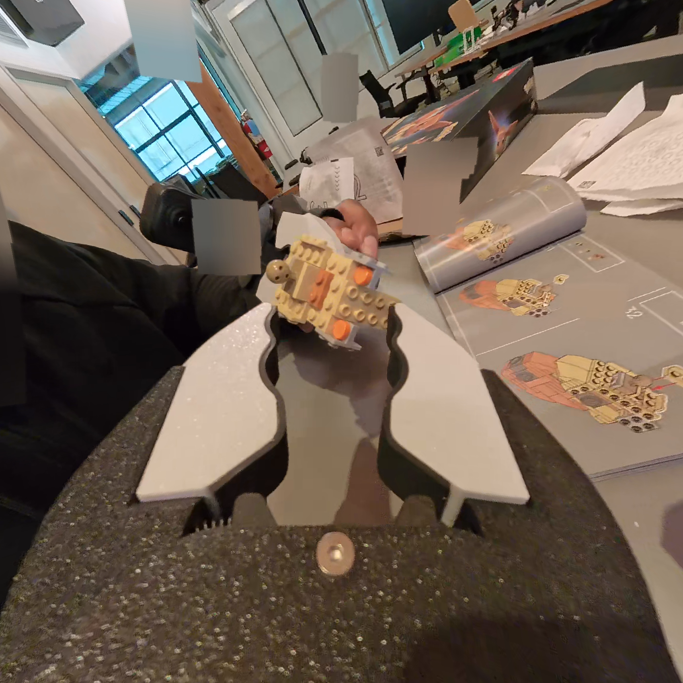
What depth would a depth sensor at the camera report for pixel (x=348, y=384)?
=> It's 28.1 centimetres away.
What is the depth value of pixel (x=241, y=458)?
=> I'd estimate 6.8 centimetres.
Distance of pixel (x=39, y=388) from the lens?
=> About 23.5 centimetres from the camera.
